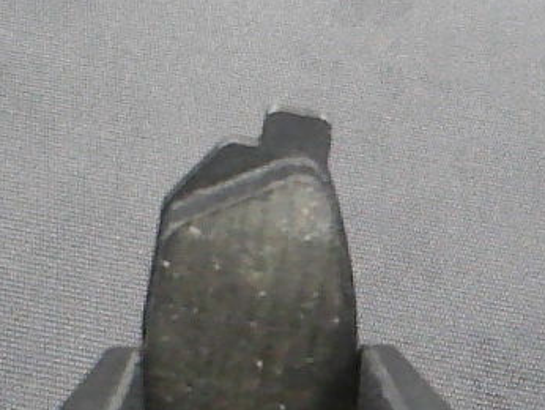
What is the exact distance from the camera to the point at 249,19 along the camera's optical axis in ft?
1.437

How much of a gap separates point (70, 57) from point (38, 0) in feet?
0.153

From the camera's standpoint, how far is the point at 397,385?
103 millimetres

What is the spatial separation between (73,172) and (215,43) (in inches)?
4.35

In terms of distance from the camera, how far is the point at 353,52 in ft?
1.412

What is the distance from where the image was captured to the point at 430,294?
1.161 feet

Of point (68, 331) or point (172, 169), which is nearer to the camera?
point (68, 331)

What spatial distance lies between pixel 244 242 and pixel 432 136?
0.299 m

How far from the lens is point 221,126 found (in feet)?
1.297

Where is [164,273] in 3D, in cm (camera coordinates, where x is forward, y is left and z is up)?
(11.8, 1.6, -1.0)

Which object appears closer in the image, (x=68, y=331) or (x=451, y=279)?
(x=68, y=331)

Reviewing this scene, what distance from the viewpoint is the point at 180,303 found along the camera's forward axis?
11.8 centimetres

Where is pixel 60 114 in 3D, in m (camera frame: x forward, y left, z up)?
(0.392, 0.107, 0.046)

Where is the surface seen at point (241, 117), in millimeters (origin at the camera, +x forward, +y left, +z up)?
(400, 16, 45)

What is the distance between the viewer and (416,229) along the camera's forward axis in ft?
1.219

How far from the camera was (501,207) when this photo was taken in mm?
381

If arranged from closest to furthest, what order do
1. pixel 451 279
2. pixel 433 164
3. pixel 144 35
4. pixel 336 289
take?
pixel 336 289 → pixel 451 279 → pixel 433 164 → pixel 144 35

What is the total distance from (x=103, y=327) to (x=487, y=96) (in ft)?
0.764

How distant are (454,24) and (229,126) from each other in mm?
149

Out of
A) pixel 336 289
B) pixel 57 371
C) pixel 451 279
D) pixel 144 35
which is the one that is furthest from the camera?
pixel 144 35

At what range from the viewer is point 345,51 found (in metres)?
0.431

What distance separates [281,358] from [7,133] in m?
0.302
